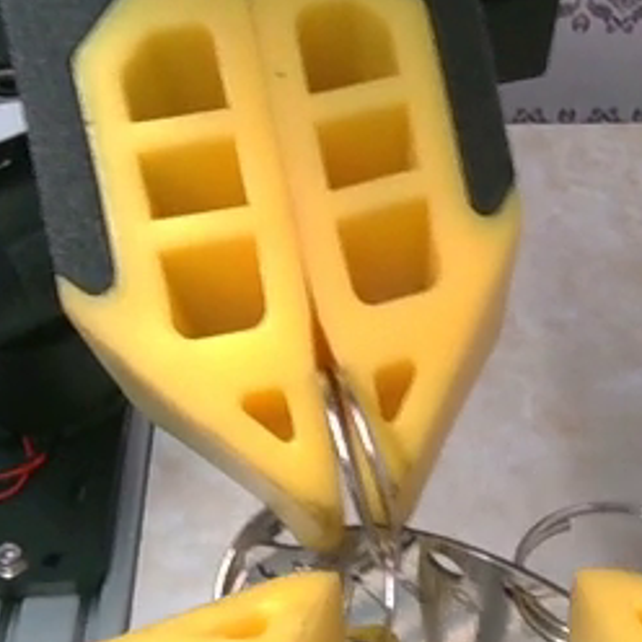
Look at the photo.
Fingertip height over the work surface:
11.2 in.
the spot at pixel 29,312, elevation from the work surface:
4.0 in.
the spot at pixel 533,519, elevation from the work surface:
0.0 in.
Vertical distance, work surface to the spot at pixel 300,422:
11.2 in.
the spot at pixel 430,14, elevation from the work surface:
12.4 in.
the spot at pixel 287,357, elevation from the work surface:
11.4 in.
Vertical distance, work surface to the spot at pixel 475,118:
12.1 in.
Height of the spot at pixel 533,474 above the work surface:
0.0 in.
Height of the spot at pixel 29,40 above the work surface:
12.3 in.
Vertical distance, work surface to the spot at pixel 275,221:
11.8 in.
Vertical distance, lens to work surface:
14.5 in.
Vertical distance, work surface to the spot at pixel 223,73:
12.3 in.
